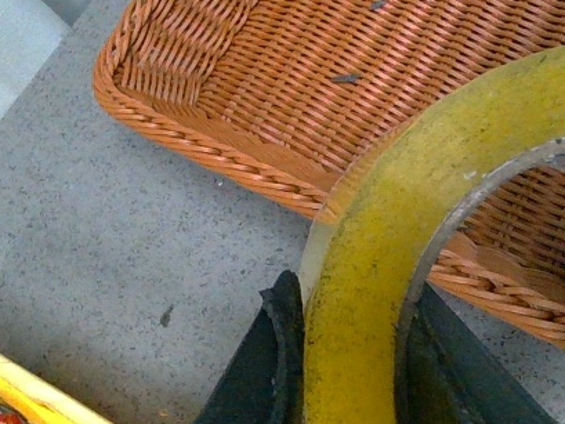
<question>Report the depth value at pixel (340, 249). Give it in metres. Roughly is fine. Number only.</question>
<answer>0.08</answer>
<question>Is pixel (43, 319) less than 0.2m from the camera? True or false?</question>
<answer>False</answer>
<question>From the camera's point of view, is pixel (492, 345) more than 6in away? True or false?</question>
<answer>True</answer>
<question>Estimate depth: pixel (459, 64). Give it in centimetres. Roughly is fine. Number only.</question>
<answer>31</answer>
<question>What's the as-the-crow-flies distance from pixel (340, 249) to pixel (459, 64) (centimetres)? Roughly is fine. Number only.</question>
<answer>26</answer>
